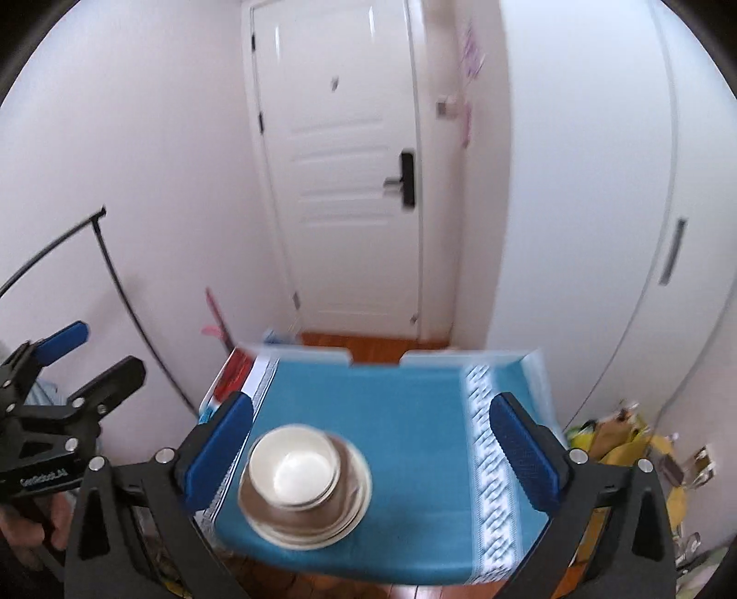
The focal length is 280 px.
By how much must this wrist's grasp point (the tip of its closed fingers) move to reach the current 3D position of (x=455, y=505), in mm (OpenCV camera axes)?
(128, 255, 213)

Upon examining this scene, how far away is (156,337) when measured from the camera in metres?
0.798

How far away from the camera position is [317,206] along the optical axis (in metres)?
1.366

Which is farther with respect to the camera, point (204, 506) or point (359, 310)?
point (359, 310)

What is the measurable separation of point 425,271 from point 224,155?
1165mm

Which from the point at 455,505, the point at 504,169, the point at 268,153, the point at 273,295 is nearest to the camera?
the point at 455,505

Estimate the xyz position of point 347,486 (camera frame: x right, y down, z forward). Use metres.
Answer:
(-0.030, 0.231, 0.325)

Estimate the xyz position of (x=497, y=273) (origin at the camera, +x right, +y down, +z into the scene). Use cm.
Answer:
(30.2, -9.5, 62.2)

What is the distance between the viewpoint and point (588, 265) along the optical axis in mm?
525

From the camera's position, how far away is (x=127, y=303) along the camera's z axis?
638 millimetres

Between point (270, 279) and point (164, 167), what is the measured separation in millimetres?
888

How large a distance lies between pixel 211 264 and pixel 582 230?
1293 millimetres

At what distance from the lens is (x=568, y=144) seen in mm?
383

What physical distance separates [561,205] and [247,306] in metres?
1.358

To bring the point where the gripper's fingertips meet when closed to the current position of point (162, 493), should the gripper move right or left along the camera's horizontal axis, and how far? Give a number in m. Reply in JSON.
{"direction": "left", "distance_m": 0.059}

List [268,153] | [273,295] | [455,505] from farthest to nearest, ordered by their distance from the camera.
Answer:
1. [273,295]
2. [268,153]
3. [455,505]

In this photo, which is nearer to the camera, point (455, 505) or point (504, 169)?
point (455, 505)

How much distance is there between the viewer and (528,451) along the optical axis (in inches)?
3.12

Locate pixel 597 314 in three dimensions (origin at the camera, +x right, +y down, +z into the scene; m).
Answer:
(0.622, 0.003, 0.589)

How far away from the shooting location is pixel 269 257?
59.27 inches

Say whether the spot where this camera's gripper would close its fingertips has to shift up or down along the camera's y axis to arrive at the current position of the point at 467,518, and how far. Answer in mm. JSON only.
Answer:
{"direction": "down", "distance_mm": 270}

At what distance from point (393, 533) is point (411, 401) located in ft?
0.815

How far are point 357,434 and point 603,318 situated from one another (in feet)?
2.337

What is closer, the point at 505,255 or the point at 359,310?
the point at 505,255

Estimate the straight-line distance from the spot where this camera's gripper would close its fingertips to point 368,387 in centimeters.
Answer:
42.6

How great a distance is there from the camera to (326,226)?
1.426 m

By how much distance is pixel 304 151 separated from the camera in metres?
1.187
